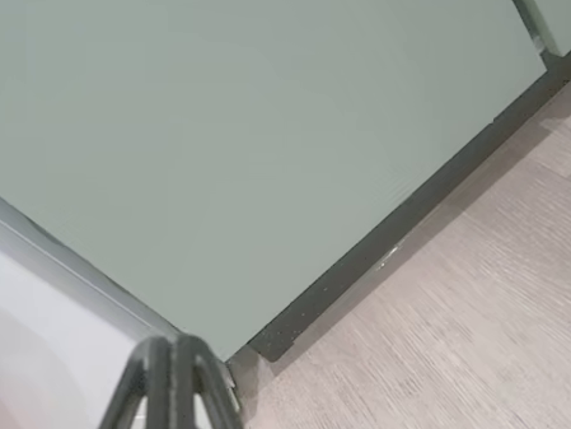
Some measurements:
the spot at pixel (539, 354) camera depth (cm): 56.9
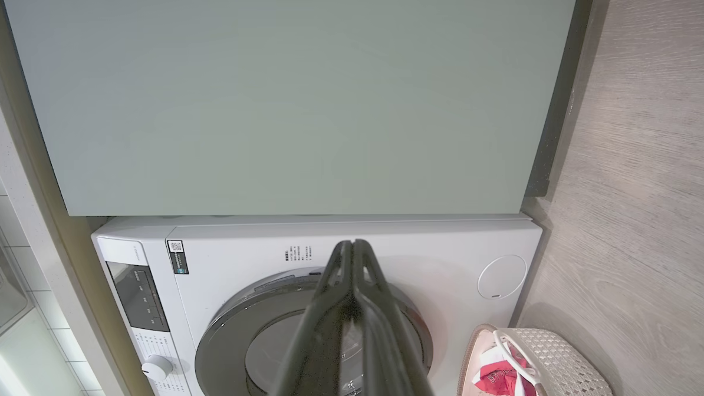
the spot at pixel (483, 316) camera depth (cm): 63.7
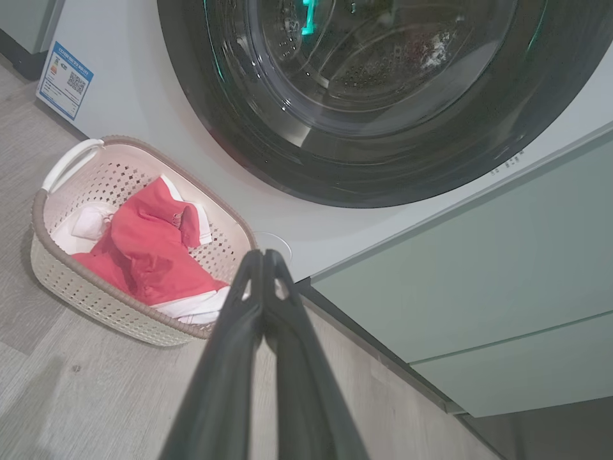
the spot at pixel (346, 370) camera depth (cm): 83.3
